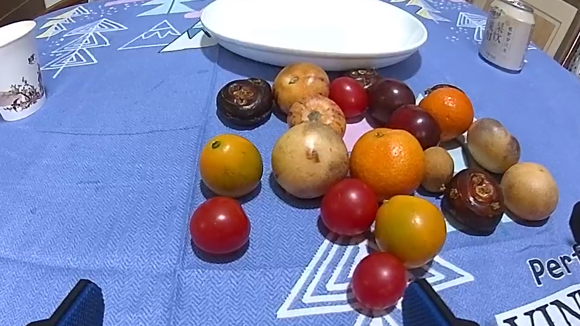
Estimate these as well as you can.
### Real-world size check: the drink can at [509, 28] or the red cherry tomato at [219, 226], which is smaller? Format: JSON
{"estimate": "red cherry tomato"}

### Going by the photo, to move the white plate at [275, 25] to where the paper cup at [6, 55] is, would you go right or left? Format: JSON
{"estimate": "left"}

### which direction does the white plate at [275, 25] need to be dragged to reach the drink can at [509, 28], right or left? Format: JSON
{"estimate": "right"}

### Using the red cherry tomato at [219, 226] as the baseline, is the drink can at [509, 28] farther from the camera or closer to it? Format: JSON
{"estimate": "farther"}

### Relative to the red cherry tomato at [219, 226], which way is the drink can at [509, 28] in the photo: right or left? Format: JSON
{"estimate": "right"}

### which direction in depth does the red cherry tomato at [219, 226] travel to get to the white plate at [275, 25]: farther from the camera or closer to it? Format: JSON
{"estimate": "farther"}

